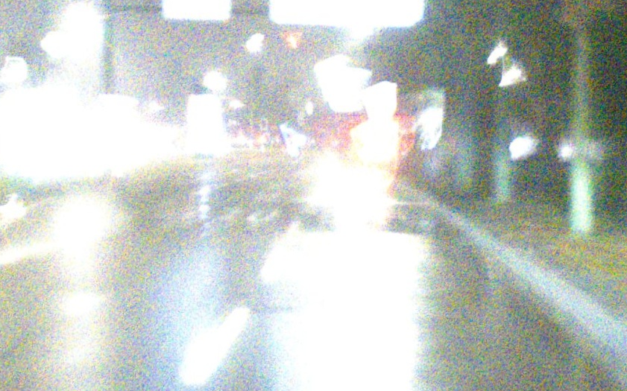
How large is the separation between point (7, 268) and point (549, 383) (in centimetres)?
803

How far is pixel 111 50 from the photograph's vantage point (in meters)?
42.7

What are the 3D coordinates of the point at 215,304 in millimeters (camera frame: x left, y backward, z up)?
(3442, -43332, -3666)

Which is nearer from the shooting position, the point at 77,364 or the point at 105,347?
the point at 77,364

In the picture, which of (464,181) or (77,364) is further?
(464,181)

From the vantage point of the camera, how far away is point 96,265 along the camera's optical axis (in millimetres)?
14434

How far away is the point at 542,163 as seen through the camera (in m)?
61.8

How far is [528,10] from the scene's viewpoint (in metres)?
26.3

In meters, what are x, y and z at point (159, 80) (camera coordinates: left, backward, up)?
(5.40, -42.72, 3.90)

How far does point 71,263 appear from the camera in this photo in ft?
47.9

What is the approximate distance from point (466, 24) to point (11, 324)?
29309 millimetres

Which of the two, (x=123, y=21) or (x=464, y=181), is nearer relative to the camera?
(x=464, y=181)

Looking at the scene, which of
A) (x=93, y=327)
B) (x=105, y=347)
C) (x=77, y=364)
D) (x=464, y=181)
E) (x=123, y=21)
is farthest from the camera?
(x=123, y=21)

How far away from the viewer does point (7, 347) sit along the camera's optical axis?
889cm

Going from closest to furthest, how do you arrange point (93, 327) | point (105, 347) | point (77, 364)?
point (77, 364), point (105, 347), point (93, 327)

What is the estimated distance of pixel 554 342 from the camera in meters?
9.26

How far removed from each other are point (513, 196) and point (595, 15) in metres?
10.3

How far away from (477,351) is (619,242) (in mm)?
8953

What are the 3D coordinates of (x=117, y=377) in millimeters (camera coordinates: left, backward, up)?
(1242, -7832, -1103)

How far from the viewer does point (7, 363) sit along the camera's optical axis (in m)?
8.08

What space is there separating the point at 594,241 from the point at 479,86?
84.0ft

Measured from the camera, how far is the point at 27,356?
8575 millimetres

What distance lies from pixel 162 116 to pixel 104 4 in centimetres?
424
